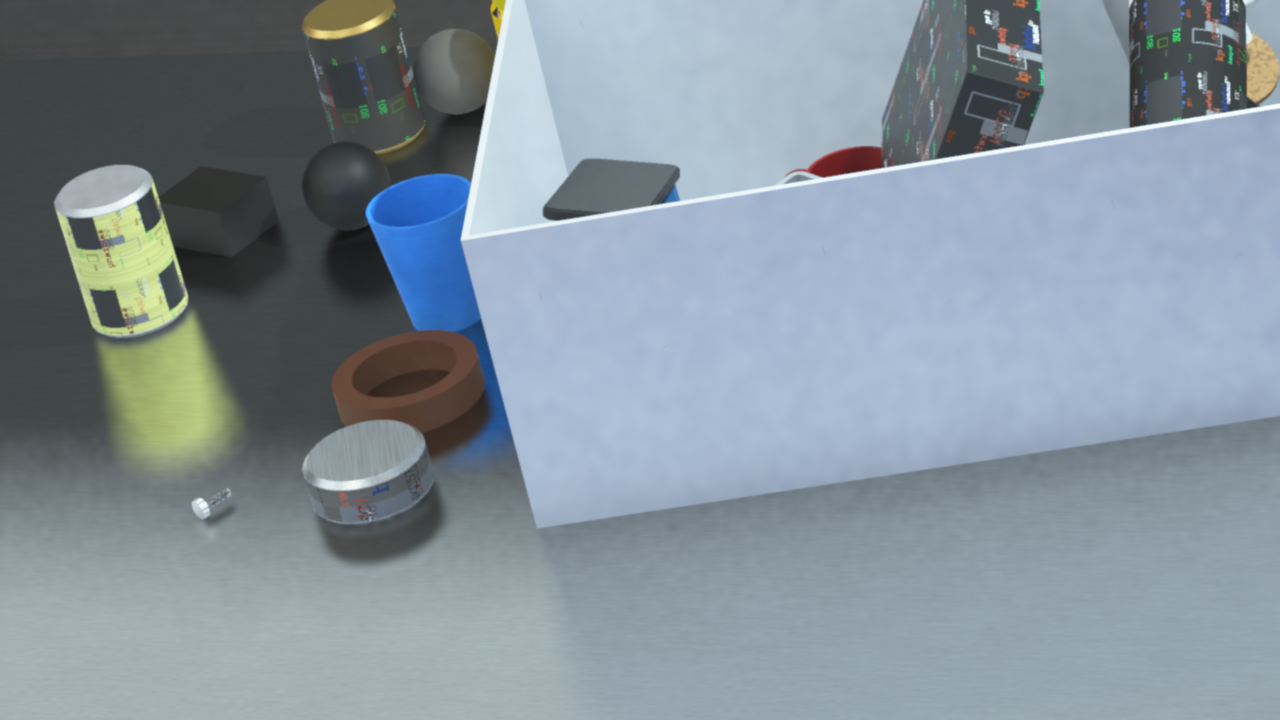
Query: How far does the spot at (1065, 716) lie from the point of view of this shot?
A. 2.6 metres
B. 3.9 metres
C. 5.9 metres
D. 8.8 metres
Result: A.
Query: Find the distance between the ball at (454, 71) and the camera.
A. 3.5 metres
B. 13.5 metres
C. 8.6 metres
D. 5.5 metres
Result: A.
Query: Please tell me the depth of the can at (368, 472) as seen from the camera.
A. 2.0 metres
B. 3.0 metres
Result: B.
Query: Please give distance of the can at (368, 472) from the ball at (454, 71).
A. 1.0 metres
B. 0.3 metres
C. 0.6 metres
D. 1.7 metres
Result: C.
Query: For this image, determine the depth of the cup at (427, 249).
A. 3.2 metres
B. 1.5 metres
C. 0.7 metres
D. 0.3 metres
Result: A.
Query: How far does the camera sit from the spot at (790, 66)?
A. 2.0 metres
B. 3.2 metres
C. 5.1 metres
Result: B.
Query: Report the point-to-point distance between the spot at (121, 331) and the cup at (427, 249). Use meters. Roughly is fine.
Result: 0.3 metres.
